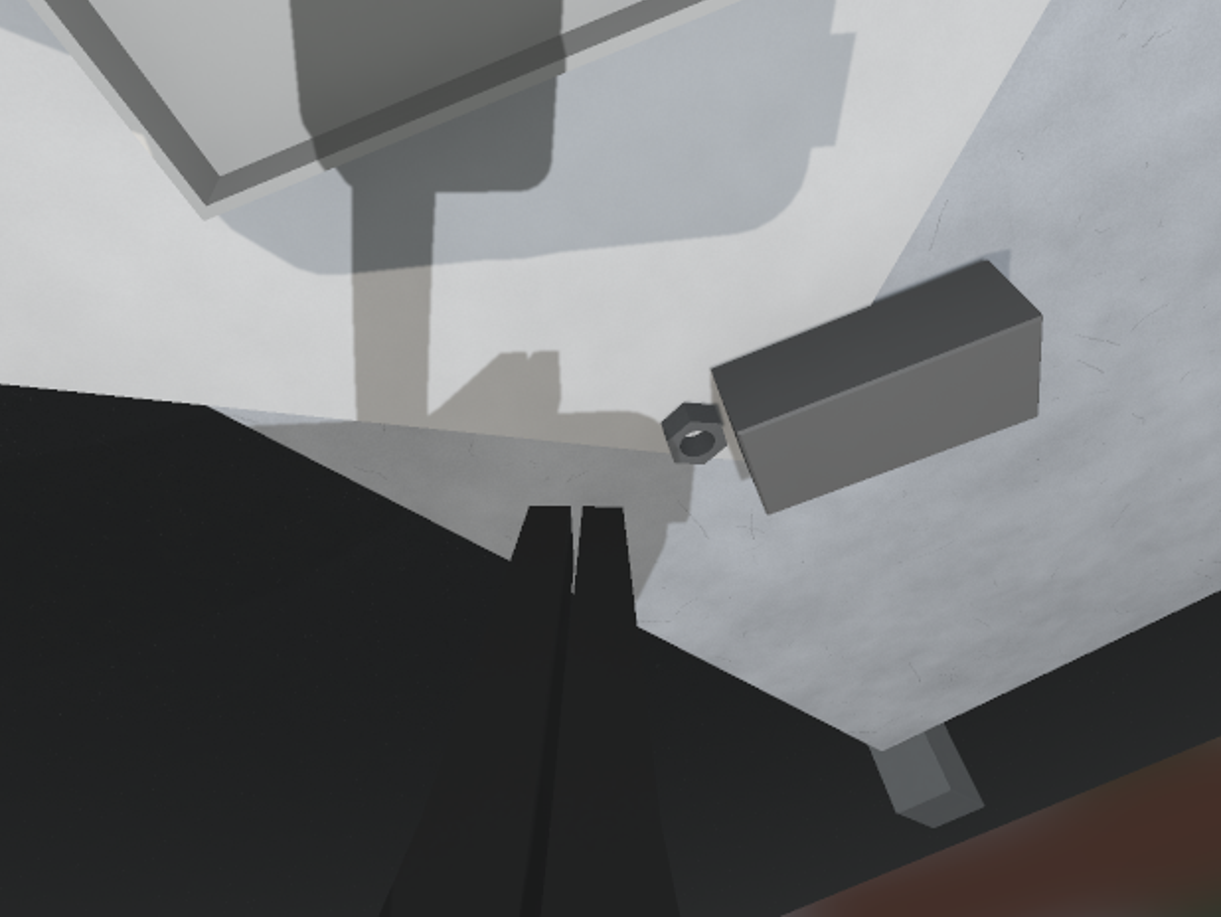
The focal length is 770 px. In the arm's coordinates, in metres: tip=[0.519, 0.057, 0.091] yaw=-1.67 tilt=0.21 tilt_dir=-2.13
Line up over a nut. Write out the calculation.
Nut: pixel (694, 443)
Spot straight below the gripper: (527, 228)
Offset right in the picture ~ 0.050 m
Offset up in the picture ~ -0.086 m
Picture right, in the arm's axes = (cos(yaw), sin(yaw)) = (cos(-1.67), sin(-1.67)) = (-0.099, -0.995)
Picture up, in the arm's axes = (-sin(yaw), cos(yaw)) = (0.995, -0.099)
Move = offset right * picture right + offset up * picture up = 0.050 * (-0.099, -0.995) + (-0.086) * (0.995, -0.099) = (-0.091, -0.041) m
Goal = tip + move = (0.519, 0.057) + (-0.091, -0.041) = (0.428, 0.016) m
Distance to move = sqrt((-0.091)**2 + (-0.041)**2) = 0.100 m
Lined up already (within 0.02 m)? 0.100 >= 0.02, so no
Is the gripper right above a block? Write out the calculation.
Block: pixel (884, 386)
Spot straight below the gripper: (527, 228)
Offset right in the picture ~ 0.098 m
Offset up in the picture ~ -0.044 m
Picture right, in the arm's axes = (cos(yaw), sin(yaw)) = (cos(-1.67), sin(-1.67)) = (-0.099, -0.995)
Picture up, in the arm's axes = (-sin(yaw), cos(yaw)) = (0.995, -0.099)
Move = offset right * picture right + offset up * picture up = 0.098 * (-0.099, -0.995) + (-0.044) * (0.995, -0.099) = (-0.053, -0.093) m
Goal = tip + move = (0.519, 0.057) + (-0.053, -0.093) = (0.466, -0.036) m
Distance to move = sqrt((-0.053)**2 + (-0.093)**2) = 0.107 m
Lined up (within 0.02 m)? 0.107 >= 0.02, so no
